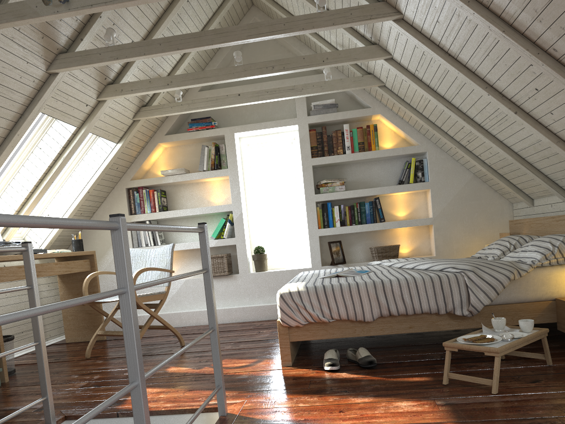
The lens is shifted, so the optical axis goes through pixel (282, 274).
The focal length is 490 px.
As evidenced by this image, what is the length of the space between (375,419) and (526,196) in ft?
9.06

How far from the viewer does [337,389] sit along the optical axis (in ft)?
7.47

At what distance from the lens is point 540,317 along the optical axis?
8.56ft

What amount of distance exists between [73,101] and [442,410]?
3.04m

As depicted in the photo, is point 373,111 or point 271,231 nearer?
point 373,111

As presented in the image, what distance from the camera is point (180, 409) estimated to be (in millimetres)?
2218

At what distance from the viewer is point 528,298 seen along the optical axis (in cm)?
260

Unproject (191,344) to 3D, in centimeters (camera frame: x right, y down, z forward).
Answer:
(-33, 25, 174)

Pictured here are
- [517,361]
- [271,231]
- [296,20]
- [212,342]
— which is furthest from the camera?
[271,231]

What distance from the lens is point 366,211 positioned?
4481mm

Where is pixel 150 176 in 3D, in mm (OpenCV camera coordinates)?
(-1332, -994, 4889)

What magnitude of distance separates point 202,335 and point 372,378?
0.96 metres

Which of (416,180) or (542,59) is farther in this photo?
(416,180)

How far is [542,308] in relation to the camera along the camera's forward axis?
2.60m

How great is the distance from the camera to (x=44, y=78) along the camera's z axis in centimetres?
296

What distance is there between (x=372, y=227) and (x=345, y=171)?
625 mm

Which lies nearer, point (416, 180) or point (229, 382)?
point (229, 382)

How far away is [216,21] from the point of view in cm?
403

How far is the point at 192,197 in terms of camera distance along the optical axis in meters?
4.85

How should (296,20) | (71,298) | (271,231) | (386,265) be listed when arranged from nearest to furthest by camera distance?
(296,20) < (386,265) < (71,298) < (271,231)

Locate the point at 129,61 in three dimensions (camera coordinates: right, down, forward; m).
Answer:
(-0.91, -1.28, 2.89)

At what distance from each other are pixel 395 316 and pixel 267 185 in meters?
2.60

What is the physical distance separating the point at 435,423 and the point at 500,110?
1988mm
